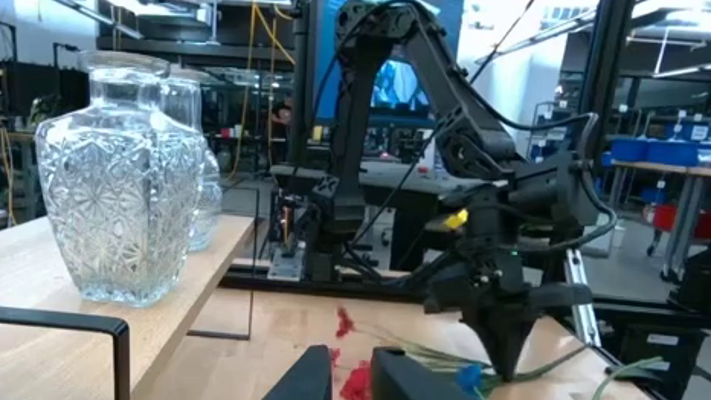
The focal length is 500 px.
Prompt: i need the depth for the vase near (x=119, y=154)
Response: 24.6 cm

Prompt: Roughly how long would you say the vase near (x=119, y=154) is?
Response: 13.3 cm

Prompt: How wide is the vase near (x=119, y=154), for grasping purposes?
Response: 8.4 cm

